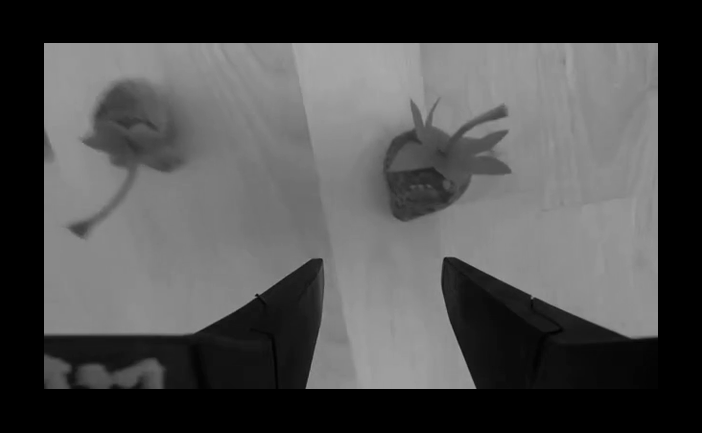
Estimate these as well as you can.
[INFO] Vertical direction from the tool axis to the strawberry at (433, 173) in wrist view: up
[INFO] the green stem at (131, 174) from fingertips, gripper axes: left 3.8 inches / up 1.2 inches / forward 0.8 inches
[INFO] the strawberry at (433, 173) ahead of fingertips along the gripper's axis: 0.6 inches
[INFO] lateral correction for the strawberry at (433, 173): right
